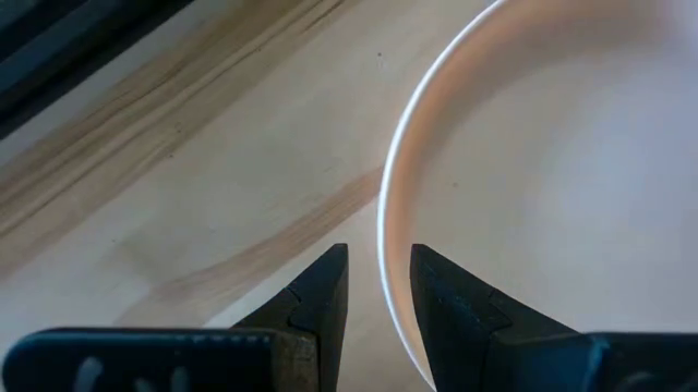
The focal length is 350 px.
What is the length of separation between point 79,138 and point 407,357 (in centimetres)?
14.9

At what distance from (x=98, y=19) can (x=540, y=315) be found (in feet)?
0.476

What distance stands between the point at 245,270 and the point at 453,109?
0.328 feet

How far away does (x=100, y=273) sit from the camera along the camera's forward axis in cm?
12.9

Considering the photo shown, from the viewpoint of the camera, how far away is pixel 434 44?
13.3 cm

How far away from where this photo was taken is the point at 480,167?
0.140m

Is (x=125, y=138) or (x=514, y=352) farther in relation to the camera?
(x=125, y=138)

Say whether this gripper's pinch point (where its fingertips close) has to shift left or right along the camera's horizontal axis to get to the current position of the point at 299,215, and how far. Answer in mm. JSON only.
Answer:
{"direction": "left", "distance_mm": 30}

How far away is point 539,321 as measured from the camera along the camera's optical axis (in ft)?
0.203

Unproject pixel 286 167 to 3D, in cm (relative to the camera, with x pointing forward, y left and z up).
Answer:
(13.2, 2.4, 1.2)

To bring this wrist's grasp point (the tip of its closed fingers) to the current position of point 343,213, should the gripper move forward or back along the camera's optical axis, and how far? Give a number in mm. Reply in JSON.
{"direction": "forward", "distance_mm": 27}

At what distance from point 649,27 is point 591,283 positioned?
0.349ft

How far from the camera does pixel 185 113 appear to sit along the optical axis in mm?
125

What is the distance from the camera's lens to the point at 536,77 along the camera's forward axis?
0.452 feet

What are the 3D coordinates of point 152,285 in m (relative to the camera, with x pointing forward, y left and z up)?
(0.131, 0.074, -0.033)

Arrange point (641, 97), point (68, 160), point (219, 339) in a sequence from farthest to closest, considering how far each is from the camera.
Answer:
point (641, 97) > point (68, 160) > point (219, 339)

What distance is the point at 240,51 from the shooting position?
0.125m

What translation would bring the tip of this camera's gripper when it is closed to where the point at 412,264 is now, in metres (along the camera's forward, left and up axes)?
(-0.009, -0.007, 0.001)

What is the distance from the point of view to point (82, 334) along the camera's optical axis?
0.116ft

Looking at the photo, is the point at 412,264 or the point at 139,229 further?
the point at 139,229

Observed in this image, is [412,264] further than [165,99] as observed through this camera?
No

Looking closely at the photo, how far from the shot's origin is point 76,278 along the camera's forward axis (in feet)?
0.419

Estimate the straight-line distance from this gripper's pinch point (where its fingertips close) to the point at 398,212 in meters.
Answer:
0.028

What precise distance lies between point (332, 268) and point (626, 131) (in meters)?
0.141

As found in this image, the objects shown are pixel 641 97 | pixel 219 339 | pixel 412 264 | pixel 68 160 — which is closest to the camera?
pixel 219 339

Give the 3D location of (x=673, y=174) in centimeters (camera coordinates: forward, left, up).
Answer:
(15.0, -13.9, 1.0)

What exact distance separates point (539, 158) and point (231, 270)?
12.9 cm
